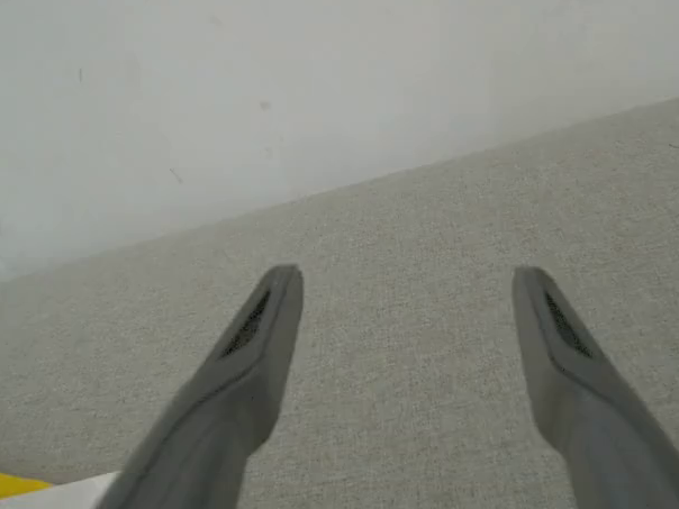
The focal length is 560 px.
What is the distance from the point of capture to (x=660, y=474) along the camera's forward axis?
6.2cm

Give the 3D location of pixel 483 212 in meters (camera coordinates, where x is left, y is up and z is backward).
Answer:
(-0.097, 0.028, -0.364)

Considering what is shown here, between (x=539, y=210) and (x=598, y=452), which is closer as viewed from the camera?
(x=598, y=452)

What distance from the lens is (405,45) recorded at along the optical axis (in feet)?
1.70

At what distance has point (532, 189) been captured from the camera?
369 millimetres

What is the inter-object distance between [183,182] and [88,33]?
177mm

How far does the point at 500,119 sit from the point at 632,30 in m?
0.15

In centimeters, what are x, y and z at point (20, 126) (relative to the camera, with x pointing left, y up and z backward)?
(32.7, 13.3, -60.1)

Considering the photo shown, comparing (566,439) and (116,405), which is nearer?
(566,439)

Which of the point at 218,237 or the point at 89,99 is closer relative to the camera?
the point at 218,237

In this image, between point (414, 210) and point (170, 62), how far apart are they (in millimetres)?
304

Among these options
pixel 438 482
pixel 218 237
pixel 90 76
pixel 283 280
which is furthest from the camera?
pixel 90 76

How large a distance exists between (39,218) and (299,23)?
1.293ft

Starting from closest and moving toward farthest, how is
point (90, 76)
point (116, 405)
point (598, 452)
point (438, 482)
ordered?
point (598, 452)
point (438, 482)
point (116, 405)
point (90, 76)

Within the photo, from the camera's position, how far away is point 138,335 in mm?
377

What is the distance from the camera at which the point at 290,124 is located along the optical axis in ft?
1.91

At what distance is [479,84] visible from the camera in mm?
538

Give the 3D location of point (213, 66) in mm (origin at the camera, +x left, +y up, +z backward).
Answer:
(122, 183, -543)

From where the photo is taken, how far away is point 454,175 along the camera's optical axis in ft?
1.37

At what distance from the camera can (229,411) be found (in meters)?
0.08

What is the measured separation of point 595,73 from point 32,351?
537 millimetres

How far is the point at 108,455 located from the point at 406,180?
267 mm

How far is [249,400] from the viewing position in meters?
0.09
